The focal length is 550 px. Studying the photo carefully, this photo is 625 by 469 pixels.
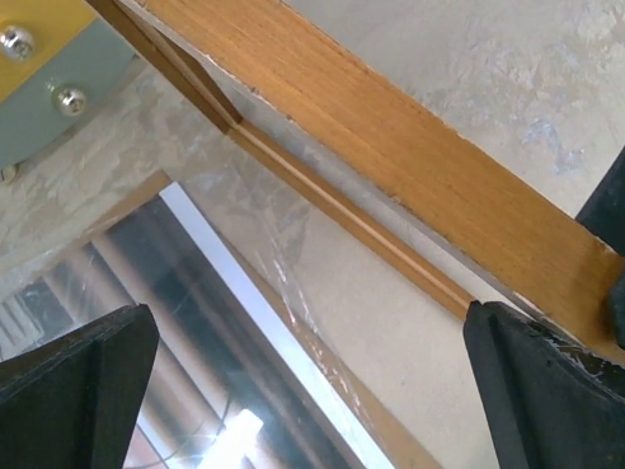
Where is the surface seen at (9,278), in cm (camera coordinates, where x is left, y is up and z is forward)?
(23.3, -3.4, 43.3)

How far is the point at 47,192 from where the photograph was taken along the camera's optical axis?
1.463 ft

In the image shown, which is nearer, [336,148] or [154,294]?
[336,148]

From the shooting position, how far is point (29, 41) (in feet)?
1.065

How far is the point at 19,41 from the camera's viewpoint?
0.320 metres

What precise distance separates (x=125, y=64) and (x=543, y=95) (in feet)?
1.159

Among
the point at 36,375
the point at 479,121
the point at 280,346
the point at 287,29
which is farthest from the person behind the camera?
the point at 479,121

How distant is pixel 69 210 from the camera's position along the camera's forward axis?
1.456ft

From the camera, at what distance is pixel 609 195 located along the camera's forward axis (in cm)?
15.2

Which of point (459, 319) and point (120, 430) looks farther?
point (459, 319)

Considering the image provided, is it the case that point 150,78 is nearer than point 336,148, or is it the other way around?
point 336,148

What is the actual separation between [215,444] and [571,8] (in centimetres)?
48.4

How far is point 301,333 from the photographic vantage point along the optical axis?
1.403 ft

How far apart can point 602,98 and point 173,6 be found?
464mm

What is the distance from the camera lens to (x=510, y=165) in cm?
45.7

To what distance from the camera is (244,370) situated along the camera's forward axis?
421 mm

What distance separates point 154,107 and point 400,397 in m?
0.309

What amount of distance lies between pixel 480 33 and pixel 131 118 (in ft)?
1.029

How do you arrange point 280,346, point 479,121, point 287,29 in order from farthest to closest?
point 479,121 → point 280,346 → point 287,29

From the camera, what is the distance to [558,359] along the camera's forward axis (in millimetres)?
97

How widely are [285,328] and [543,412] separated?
33.2 centimetres

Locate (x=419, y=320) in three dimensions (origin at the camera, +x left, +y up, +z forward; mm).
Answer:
(-86, -69, 433)

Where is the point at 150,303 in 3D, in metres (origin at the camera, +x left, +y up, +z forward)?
(0.124, -0.053, 0.429)
